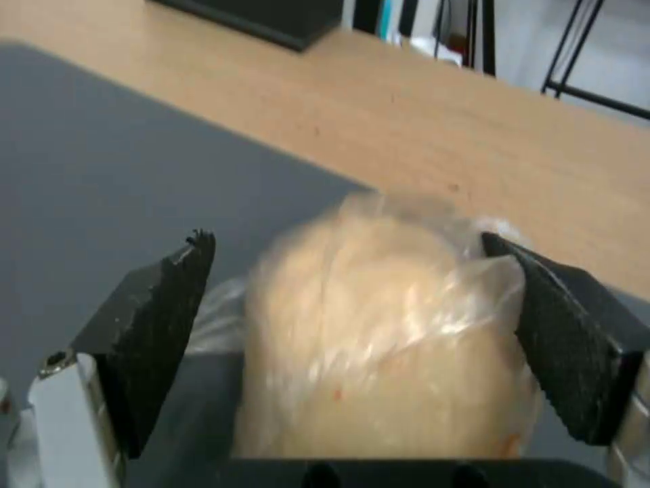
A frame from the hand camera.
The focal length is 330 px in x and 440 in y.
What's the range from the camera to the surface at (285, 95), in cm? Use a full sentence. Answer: In this image, the depth of the surface at (285, 95) is roughly 25.8 centimetres.
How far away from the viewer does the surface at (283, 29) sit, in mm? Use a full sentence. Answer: The surface at (283, 29) sits 335 millimetres from the camera.
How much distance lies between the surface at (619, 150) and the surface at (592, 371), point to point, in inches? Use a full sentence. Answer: A string stretched from the surface at (619, 150) to the surface at (592, 371) would measure 11.6 inches.
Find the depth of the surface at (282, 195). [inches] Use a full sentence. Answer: In this image, the depth of the surface at (282, 195) is roughly 7.0 inches.
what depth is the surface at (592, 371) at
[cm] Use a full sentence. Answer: Looking through the camera, the surface at (592, 371) is about 7.6 centimetres away.
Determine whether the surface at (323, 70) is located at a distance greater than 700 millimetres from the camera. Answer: no
